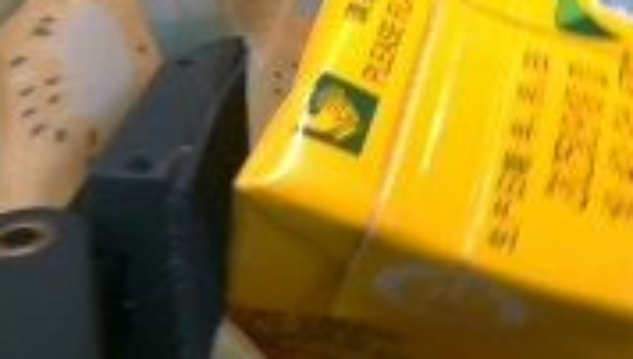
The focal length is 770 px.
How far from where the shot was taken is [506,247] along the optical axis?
0.07 m

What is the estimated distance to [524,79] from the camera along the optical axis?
0.08 metres

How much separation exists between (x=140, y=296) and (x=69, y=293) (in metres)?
0.01

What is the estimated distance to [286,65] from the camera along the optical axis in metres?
0.20

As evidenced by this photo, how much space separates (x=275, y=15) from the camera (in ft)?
0.67

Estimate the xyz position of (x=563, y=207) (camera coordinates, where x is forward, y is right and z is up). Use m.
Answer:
(0.068, 0.022, -0.002)

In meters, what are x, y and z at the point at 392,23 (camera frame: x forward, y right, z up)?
(0.072, 0.007, 0.015)

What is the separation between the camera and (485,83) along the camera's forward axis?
0.07 m

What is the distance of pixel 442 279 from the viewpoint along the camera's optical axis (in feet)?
0.23

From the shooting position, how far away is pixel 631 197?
0.228 feet

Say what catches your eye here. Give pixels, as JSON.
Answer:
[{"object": "yellow drink carton", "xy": [503, 104]}]

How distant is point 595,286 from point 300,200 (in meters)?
0.03

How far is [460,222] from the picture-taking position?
6.6cm
